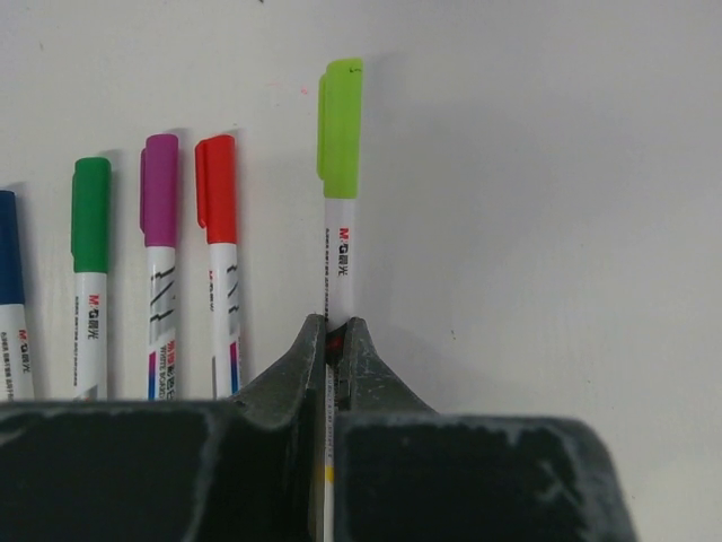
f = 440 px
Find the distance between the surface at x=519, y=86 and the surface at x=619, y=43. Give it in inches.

2.1

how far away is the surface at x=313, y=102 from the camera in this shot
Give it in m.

0.178

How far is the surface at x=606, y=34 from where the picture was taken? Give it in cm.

19.3

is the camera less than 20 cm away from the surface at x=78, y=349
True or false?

true

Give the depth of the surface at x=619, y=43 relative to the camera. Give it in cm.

19.3

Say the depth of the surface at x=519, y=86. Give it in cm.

18.6

